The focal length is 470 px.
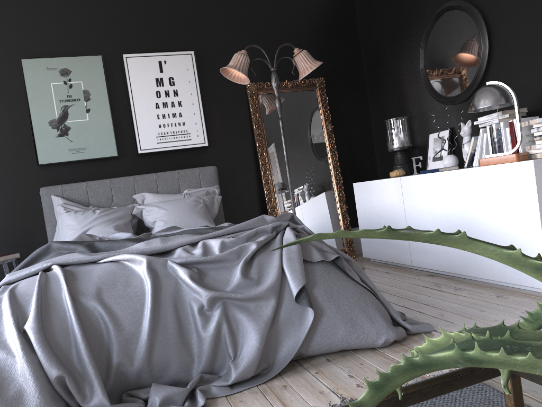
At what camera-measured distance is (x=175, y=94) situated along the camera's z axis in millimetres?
5117

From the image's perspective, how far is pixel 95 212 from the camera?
4.36 metres

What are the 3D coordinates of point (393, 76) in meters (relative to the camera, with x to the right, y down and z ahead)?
(1.39, -1.55, 5.33)

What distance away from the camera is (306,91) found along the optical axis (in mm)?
5607

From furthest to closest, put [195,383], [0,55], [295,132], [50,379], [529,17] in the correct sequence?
[295,132]
[0,55]
[529,17]
[195,383]
[50,379]

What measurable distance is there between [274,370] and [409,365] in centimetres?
229

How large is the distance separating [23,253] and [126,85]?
2.01 m

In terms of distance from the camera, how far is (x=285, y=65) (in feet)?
18.2

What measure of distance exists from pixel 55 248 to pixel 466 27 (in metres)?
3.78

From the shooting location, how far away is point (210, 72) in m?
5.29

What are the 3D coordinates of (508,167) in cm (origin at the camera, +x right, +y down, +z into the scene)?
(160, -31, 315)

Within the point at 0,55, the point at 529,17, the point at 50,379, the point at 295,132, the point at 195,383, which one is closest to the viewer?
the point at 50,379

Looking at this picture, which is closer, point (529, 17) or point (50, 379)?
point (50, 379)

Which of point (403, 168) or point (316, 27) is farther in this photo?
point (316, 27)

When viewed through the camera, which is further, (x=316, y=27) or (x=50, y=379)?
(x=316, y=27)

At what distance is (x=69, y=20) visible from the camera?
4832 millimetres

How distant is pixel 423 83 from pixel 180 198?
109 inches

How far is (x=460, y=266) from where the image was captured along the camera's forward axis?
377 cm

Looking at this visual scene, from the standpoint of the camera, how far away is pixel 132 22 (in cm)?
502

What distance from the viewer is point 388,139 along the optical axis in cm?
508

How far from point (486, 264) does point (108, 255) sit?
2.66m

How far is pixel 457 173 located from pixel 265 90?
2.58m

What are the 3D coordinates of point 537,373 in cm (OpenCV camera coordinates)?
(11, 6, 19)
